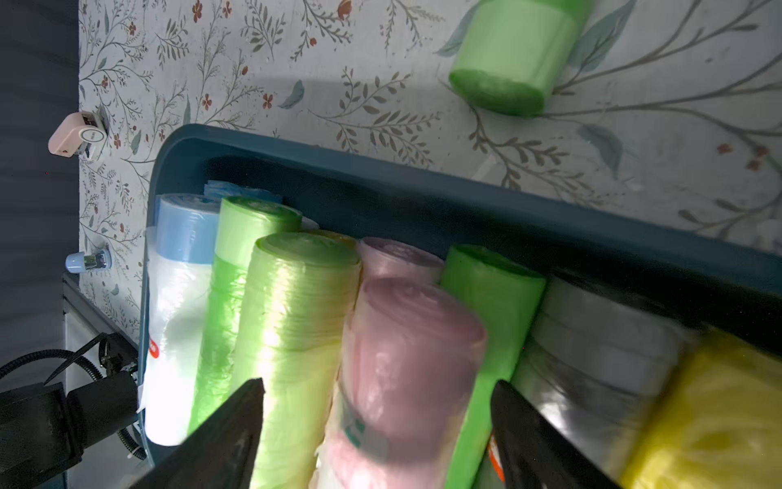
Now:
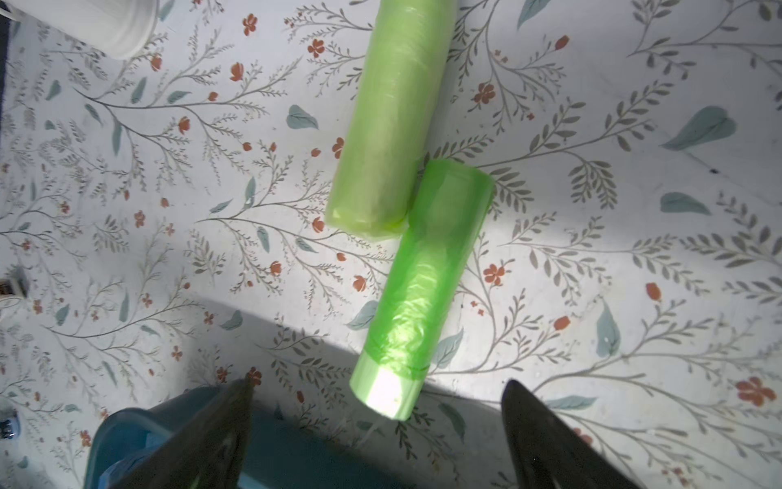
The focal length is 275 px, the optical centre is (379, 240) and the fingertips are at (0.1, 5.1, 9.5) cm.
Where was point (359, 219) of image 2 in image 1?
out of view
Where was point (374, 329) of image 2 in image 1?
out of view
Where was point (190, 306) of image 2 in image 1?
[248, 94]
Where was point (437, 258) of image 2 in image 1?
out of view
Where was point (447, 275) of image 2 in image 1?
out of view
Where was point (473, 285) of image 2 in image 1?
out of view
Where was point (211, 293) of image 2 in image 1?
[269, 70]
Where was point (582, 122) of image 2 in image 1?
out of view
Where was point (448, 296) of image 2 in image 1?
out of view
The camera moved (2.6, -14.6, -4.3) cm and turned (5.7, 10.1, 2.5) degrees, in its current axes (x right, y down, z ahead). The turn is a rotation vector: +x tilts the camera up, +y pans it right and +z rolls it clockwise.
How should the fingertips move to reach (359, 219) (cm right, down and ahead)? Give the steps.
In image 1: out of view, so can't triangulate
Estimated depth ≈ 15.9 cm
Right of the camera = (x − centre x) × depth / focal length = (359 − 379) × 15.9 / 275 = -1.2 cm
Down from the camera = (y − centre y) × depth / focal length = (219 − 240) × 15.9 / 275 = -1.2 cm
Offset = (right, down, depth) − fingertips = (-1.2, -1.2, 15.9) − (0.1, 5.1, 9.5) = (-1.3, -6.3, 6.4) cm
If I closed now, would that point be between the fingertips? no
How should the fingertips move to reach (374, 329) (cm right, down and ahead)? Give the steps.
In image 1: out of view, so can't triangulate
Estimated depth ≈ 17.1 cm
Right of the camera ≈ -0.3 cm
Down from the camera ≈ 5.2 cm
Offset = (right, down, depth) − fingertips = (-0.3, 5.2, 17.1) − (0.1, 5.1, 9.5) = (-0.4, 0.1, 7.6) cm
If I closed now, would that point be between the fingertips? no
